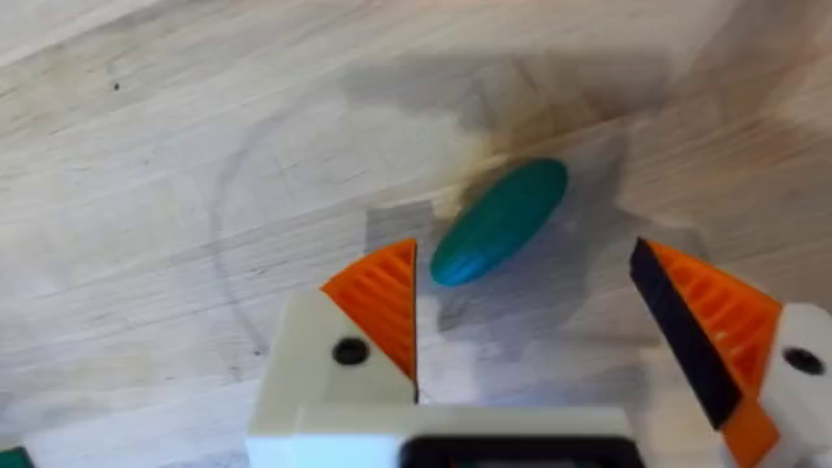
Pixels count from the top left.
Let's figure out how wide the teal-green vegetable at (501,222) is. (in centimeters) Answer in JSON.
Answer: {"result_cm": 3.3}
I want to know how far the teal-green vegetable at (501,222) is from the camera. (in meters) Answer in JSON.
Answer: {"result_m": 0.233}
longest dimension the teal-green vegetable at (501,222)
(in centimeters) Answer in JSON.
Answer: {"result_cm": 8.9}
